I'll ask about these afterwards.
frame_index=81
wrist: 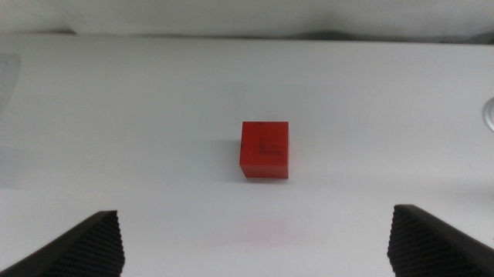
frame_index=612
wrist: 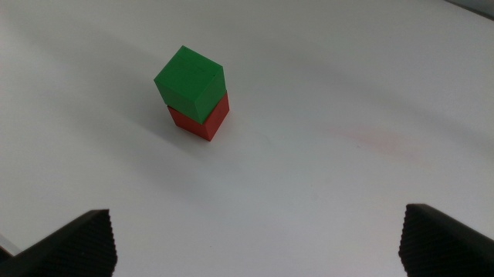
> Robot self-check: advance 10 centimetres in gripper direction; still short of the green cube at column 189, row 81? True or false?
true
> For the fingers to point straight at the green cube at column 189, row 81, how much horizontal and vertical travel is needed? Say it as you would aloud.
six centimetres to the left, zero centimetres up
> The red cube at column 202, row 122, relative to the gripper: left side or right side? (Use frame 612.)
left
